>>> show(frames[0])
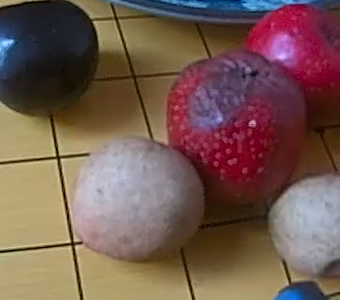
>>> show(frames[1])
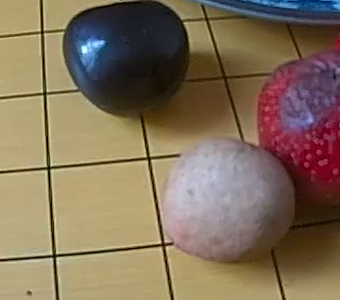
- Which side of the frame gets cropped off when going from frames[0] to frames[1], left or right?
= right
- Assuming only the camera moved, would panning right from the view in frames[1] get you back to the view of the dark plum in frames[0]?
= yes
